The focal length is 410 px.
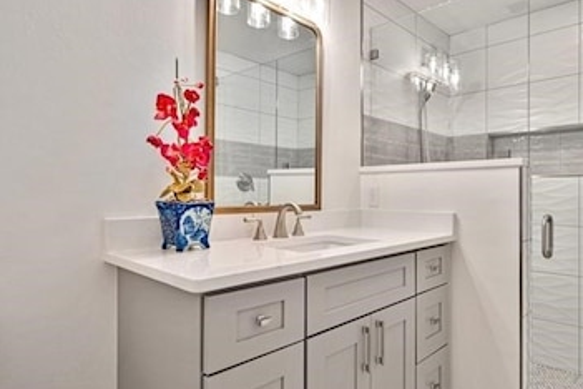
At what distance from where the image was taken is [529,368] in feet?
5.32

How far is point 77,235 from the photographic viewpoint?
1.31 metres

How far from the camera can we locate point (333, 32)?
2.11 metres

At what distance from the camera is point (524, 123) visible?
2140mm

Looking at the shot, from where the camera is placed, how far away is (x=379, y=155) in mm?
2327

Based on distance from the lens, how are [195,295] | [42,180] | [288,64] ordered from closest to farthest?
[195,295] → [42,180] → [288,64]

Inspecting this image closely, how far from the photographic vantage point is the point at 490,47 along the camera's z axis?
2.20 meters

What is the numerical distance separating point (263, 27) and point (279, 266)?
1.14 m

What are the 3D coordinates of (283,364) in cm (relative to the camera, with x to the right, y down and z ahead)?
(-1, 45, 111)

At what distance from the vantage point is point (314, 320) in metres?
1.20

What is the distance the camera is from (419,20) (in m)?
2.41

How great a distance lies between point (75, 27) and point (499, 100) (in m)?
2.01

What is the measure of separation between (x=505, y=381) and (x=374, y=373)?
68cm

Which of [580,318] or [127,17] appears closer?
[127,17]

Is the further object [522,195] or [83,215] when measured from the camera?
[522,195]

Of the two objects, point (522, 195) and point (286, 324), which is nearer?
point (286, 324)

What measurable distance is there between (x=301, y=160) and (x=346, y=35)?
78 centimetres

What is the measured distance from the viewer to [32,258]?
123 cm

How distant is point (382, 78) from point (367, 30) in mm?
284

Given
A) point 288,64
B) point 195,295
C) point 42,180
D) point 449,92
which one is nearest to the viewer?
point 195,295

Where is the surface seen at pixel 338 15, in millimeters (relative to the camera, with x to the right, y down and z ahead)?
(263, -942, 2140)

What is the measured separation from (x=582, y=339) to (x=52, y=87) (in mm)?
2760

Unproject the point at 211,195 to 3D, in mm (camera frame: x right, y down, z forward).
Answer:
(-285, 2, 1611)
